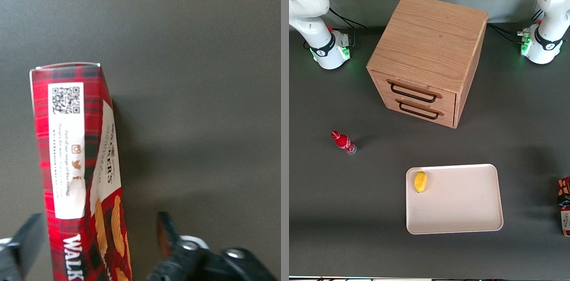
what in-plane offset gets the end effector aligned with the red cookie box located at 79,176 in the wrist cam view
left 0.6cm / up 4.3cm
